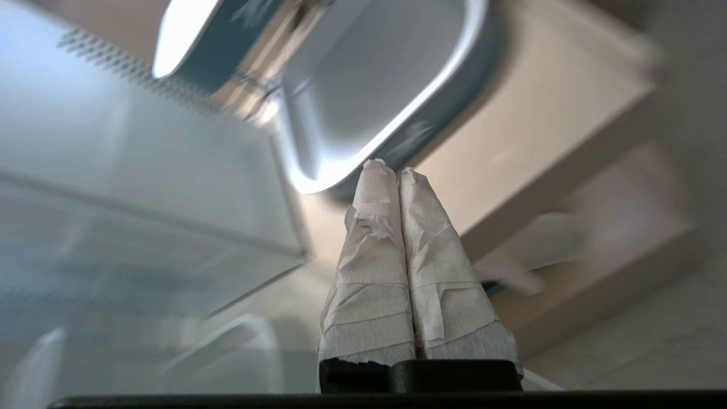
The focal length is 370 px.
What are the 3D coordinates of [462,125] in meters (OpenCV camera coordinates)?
(0.112, -0.094, 0.430)

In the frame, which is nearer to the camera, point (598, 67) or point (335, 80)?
point (598, 67)

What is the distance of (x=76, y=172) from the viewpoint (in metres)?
0.389

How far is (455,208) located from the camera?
406 mm

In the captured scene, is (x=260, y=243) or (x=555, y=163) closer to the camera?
(x=555, y=163)

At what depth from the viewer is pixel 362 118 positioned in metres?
0.555

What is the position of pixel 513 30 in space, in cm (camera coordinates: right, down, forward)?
(16.2, -19.1, 40.1)

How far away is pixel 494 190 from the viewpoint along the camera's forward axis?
37.8 centimetres

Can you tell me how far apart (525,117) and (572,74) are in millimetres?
56

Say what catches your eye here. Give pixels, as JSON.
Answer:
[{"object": "grey-white tray", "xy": [397, 102]}]

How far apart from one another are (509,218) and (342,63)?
39.5cm

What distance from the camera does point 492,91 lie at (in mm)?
412

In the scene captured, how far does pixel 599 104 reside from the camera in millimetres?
326

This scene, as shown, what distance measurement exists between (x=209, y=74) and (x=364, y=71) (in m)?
0.245

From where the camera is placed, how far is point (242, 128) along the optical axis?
606 mm

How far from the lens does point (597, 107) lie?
0.327 meters

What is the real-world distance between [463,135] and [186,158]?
0.357m
